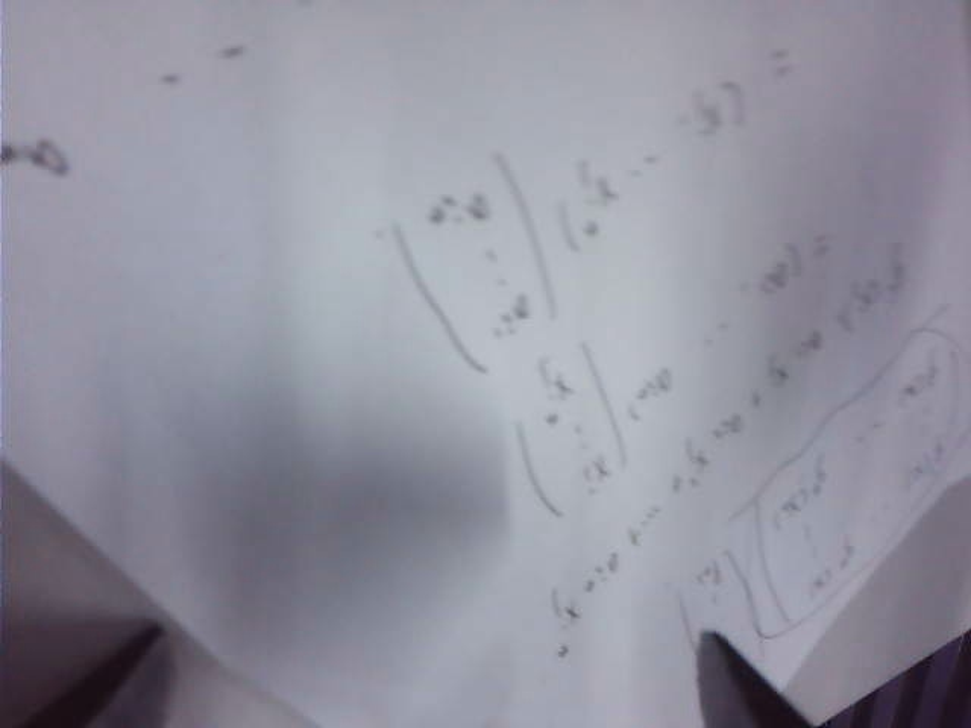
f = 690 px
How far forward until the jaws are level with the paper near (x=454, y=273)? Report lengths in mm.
38mm.

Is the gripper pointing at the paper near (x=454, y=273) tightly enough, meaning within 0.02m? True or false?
False.

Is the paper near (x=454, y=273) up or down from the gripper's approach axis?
Up.

